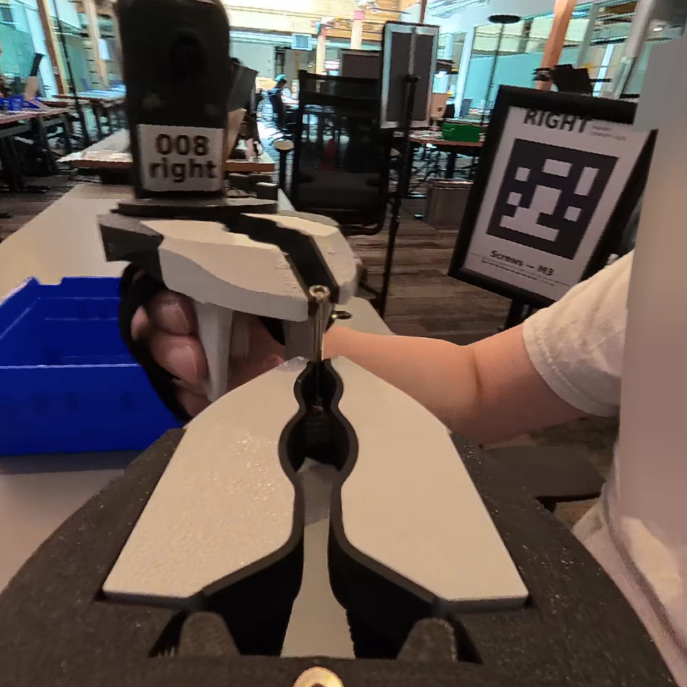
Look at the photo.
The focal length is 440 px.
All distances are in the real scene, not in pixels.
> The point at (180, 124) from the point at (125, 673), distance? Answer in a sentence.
I get 22.1 cm.
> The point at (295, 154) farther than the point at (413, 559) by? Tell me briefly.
Looks like 201.8 cm.
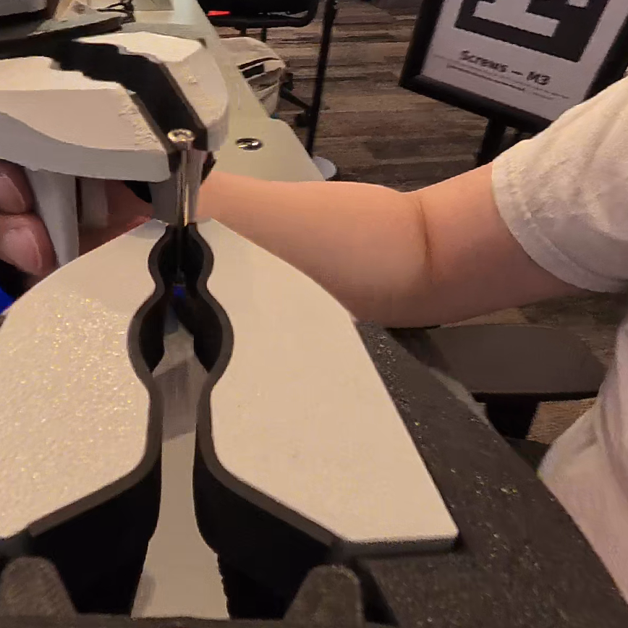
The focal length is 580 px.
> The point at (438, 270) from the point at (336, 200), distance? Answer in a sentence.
I get 8.4 cm.
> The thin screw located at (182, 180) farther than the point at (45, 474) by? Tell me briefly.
Looks like 4.9 cm.
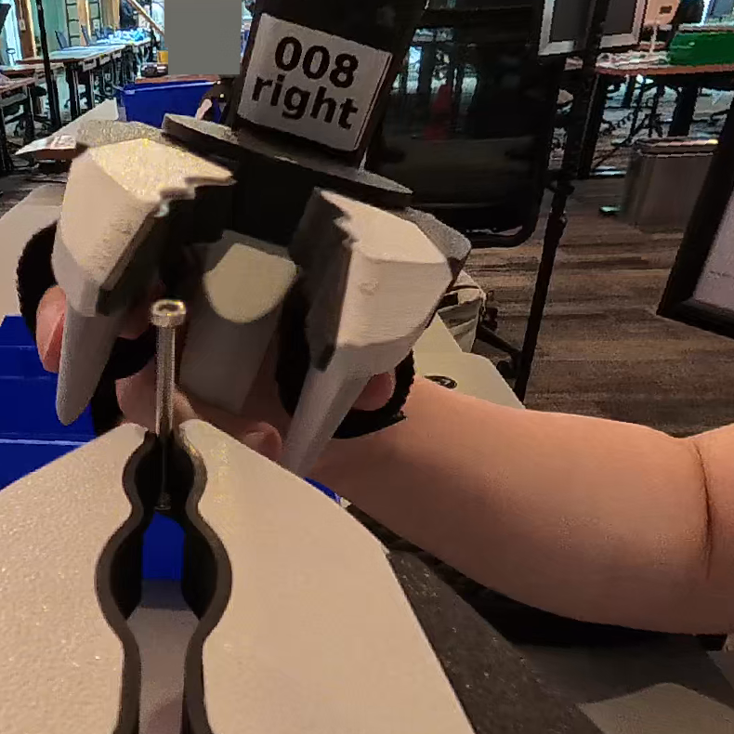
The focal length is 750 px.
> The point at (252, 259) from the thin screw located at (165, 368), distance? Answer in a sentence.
I get 8.7 cm.
